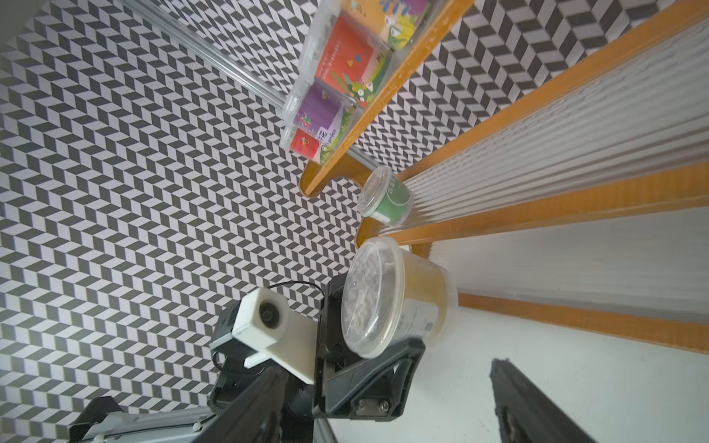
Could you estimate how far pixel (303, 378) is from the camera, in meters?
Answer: 0.198 m
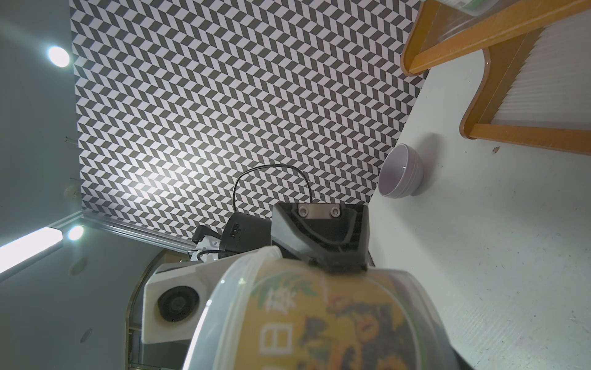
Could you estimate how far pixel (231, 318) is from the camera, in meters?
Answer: 0.062 m
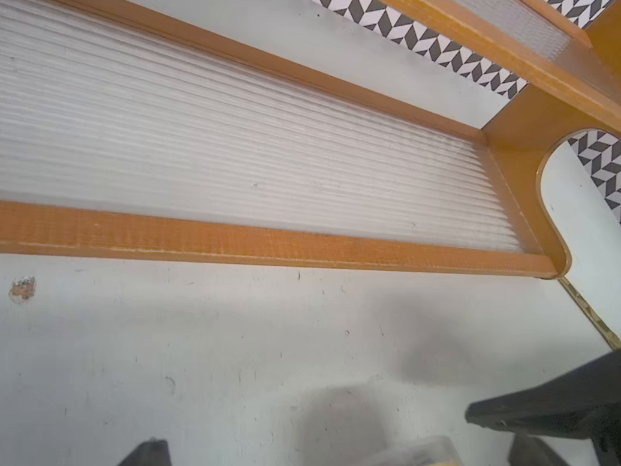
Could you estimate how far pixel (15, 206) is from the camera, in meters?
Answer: 0.176 m
